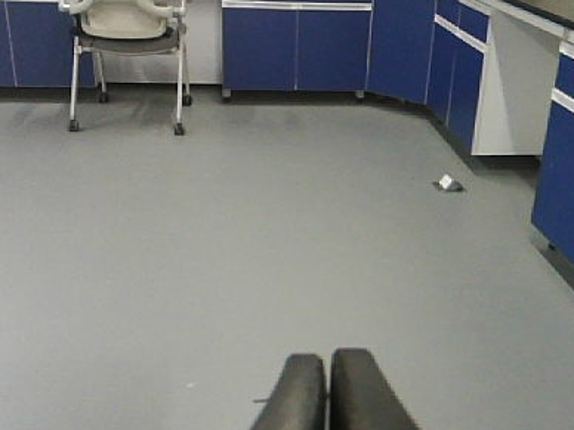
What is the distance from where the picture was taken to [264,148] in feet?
10.733

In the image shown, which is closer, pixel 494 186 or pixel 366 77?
pixel 494 186

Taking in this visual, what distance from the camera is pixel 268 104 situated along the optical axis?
3999mm

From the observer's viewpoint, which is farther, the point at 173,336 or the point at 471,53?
the point at 471,53

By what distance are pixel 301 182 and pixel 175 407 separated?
1.411 meters

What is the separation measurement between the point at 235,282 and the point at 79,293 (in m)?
0.432

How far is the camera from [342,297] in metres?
2.067

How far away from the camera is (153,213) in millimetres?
2571

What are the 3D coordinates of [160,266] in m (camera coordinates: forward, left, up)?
(2.218, 0.379, -0.156)

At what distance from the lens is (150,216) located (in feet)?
8.388

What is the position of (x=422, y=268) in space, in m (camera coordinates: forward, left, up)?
(2.241, -0.420, -0.166)

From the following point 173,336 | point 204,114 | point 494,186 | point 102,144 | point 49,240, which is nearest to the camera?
point 173,336

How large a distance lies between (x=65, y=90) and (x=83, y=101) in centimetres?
15.6

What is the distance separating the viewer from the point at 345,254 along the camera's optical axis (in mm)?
2306

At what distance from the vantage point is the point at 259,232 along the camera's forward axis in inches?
96.24

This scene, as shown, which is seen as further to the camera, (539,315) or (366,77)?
(366,77)

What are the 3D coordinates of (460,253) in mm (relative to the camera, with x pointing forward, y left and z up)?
(2332, -562, -125)

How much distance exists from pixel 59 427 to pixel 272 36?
268.2cm

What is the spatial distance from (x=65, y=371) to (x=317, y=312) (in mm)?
655

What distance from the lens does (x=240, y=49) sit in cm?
383.7

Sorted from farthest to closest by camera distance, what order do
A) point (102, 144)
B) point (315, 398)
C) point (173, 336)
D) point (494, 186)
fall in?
point (102, 144)
point (494, 186)
point (173, 336)
point (315, 398)

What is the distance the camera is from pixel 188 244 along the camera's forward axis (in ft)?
7.710

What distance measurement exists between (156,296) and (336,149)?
1.444 meters
